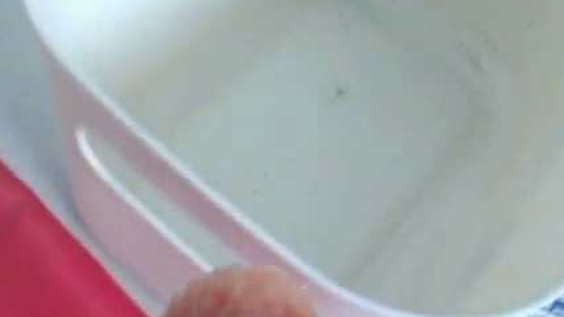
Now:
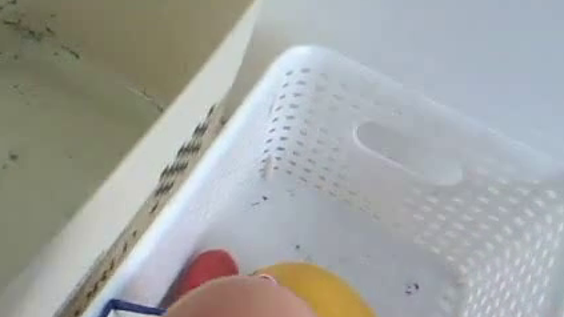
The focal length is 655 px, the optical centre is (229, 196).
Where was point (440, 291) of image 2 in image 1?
out of view
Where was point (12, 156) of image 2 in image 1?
[339, 91]
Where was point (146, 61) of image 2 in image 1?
[481, 12]
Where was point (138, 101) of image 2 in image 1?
[455, 51]
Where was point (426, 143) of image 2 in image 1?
out of view
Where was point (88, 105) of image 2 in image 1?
[406, 47]
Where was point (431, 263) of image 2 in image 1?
out of view
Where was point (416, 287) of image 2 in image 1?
out of view
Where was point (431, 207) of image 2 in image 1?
out of view
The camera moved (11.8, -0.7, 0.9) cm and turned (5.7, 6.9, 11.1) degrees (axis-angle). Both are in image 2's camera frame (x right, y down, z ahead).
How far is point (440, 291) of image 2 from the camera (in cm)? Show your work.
Same point in image 1: out of view, so can't triangulate
Depth ≈ 33.6 cm
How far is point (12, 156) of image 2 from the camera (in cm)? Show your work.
Same point in image 1: (339, 91)
Lens distortion: small
Without the rotation = (339, 91) rotated by (-5.7, -6.9, -11.1) degrees = (243, 146)
Shift in x = 243 - 12 = 231 px
Pixels from centre = 243 - 229 = 14 px
Depth = (focal length × move right - pixels from centre × move ahead) / shift = (655 × 11.8 - 14 × 0.9) / 231 = (7729 - 12.6) / 231 = 7716.4 / 231 = 33.4 cm
